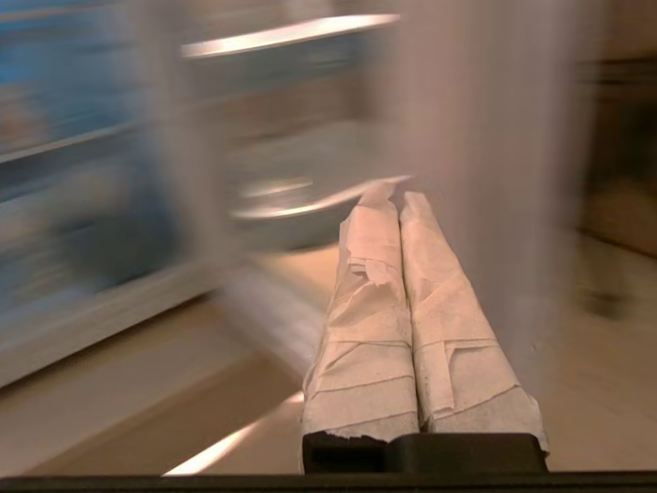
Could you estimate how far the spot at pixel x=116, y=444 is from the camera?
418 mm
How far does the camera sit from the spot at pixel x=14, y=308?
486 mm
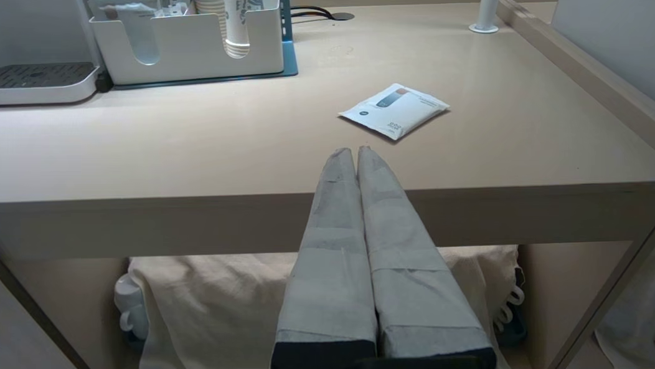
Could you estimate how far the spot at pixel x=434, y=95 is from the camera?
604 mm
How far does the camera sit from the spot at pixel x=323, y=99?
601 mm
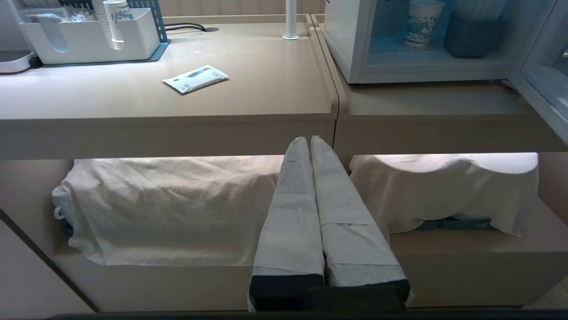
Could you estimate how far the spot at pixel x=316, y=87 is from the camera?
639 mm
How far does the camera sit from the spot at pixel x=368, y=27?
549 mm
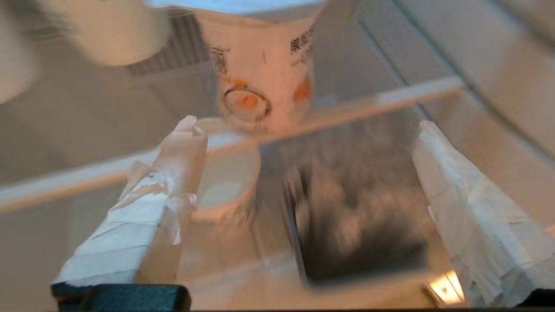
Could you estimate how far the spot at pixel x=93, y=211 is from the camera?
280 mm
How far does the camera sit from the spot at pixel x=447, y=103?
171 mm
